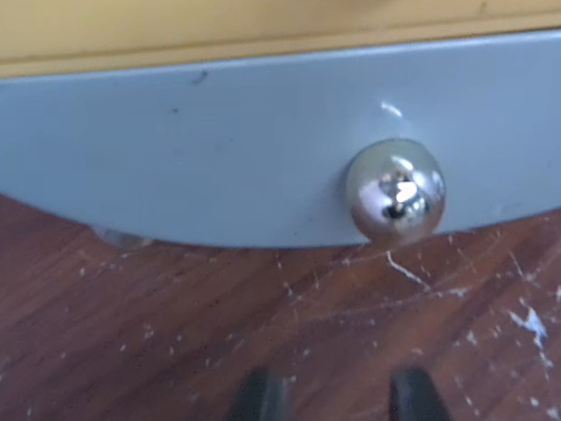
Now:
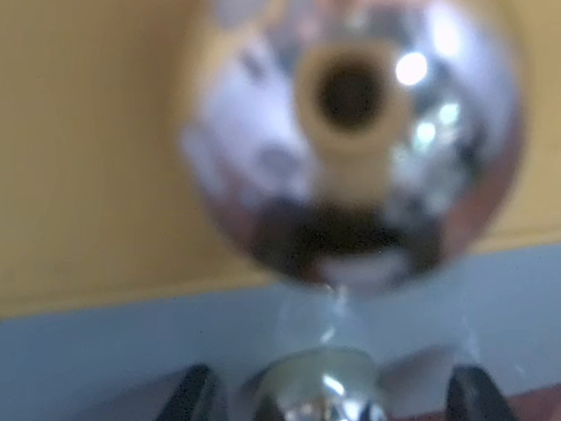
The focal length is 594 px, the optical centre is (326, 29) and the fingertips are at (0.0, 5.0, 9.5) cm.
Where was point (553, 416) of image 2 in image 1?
[557, 243]
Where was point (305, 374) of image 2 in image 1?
[385, 154]
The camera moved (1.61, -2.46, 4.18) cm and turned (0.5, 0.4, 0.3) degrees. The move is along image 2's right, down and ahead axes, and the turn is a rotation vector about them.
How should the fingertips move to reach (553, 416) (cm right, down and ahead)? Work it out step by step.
Match in image 1: (557, 243)
Lens distortion: small
With the camera's turn undone = (557, 243) rotated by (-0.5, -0.4, -0.3) degrees = (554, 247)
Parallax in y = 247 - 416 = -169 px
Pixels from centre = 247 - 29 = 218 px
Depth = (focal length * move down - pixels from centre * move ahead) / parallax = (594 * (-2.46) - 218 * 4.18) / (-169) = (-1461.24 - 911.24) / (-169) = -2372.48 / (-169) = 14.0 cm
Right of the camera ~ 5.3 cm
Down from the camera ~ 8.5 cm
From the fingertips = (right, down, depth) - fingertips = (5.3, 8.5, 14.0) - (0.0, 5.0, 9.5) = (5.3, 3.5, 4.5) cm
Is that point where the fingertips would close? no
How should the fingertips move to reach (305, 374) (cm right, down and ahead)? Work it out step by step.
Match in image 1: (385, 154)
Lens distortion: small
With the camera's turn undone = (385, 154) rotated by (-0.5, -0.4, -0.3) degrees = (382, 159)
Parallax in y = 159 - 374 = -215 px
Pixels from centre = 159 - 29 = 130 px
Depth = (focal length * move down - pixels from centre * move ahead) / parallax = (594 * (-2.46) - 130 * 4.18) / (-215) = (-1461.24 - 543.4) / (-215) = -2004.64 / (-215) = 9.3 cm
Right of the camera ~ -0.3 cm
Down from the camera ~ 5.0 cm
From the fingertips = (right, down, depth) - fingertips = (-0.3, 5.0, 9.3) - (0.0, 5.0, 9.5) = (-0.3, 0.0, -0.2) cm
Is that point where the fingertips would close? yes
